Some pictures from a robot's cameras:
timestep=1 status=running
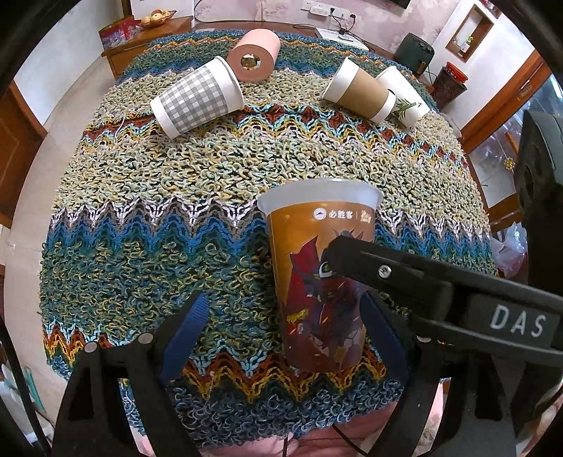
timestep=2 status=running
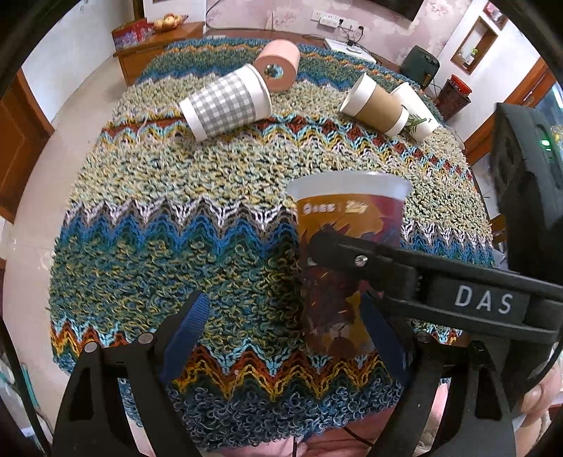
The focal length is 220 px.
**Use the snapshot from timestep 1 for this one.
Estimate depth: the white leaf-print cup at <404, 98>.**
22.3 centimetres

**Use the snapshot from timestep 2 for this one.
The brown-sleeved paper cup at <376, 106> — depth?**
22.2 centimetres

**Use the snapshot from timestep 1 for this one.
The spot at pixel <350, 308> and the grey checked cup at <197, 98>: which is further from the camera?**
the grey checked cup at <197, 98>

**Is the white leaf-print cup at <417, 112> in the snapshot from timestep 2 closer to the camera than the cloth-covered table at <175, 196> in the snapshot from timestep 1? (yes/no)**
no

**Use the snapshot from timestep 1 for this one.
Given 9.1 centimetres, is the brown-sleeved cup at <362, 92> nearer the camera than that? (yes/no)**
no

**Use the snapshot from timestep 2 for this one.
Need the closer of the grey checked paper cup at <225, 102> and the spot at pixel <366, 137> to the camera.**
the grey checked paper cup at <225, 102>

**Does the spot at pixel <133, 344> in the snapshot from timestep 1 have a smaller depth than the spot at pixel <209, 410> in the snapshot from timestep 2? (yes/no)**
yes

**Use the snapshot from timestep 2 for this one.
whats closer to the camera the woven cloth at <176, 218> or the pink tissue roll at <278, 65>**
the woven cloth

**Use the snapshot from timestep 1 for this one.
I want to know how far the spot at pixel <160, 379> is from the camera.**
5.3 centimetres

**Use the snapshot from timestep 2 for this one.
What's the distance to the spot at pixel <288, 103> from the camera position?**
26.2 centimetres

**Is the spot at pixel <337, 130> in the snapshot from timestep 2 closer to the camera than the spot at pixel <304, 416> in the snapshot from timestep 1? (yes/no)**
no

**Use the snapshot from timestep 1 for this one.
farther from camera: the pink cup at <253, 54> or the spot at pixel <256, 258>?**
the pink cup at <253, 54>

